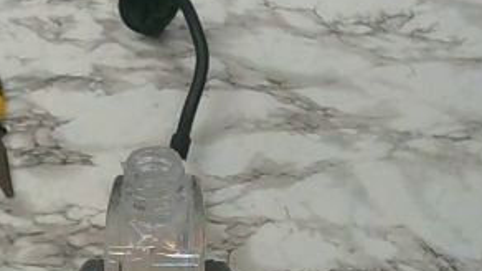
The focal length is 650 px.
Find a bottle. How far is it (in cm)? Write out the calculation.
Pixel: (154, 245)
Endpoints: (104, 256), (203, 256)
Size in pixels = 203 - 104 = 99 px
True size ≈ 2.0 cm
Depth = focal length · true size / size in pixels = 650 · 2.0 / 99 = 13.1 cm
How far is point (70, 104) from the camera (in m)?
0.578
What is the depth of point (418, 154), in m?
0.529
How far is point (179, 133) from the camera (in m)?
0.508
